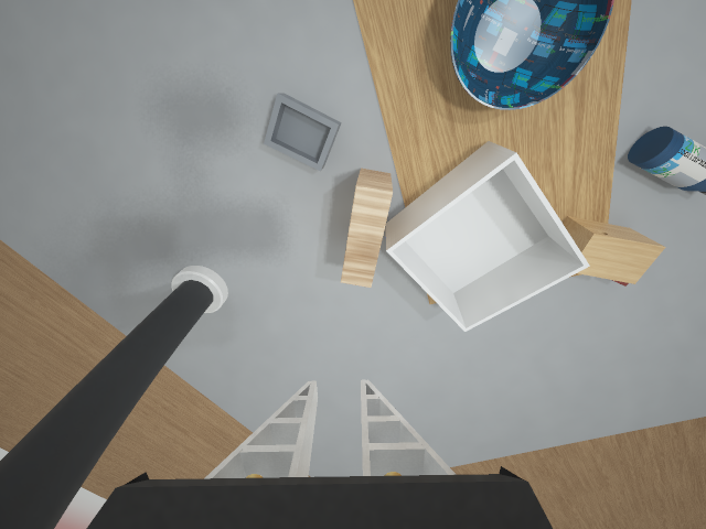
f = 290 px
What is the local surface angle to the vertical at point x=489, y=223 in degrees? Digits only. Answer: 90
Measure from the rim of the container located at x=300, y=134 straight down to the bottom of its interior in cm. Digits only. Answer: 2.0
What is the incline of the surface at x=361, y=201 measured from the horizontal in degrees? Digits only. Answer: 0
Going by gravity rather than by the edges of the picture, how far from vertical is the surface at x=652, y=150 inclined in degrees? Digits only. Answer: 1
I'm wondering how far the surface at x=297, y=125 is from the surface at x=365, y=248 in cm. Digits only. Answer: 17.7
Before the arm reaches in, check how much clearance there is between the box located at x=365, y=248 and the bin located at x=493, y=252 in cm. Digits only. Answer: 0.8
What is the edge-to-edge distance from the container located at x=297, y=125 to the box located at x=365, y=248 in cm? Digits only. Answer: 4.5
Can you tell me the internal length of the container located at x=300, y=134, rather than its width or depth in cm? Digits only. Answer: 6.2
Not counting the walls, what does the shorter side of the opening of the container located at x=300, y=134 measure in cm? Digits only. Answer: 4.5
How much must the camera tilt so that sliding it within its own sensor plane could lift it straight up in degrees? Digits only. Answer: 59
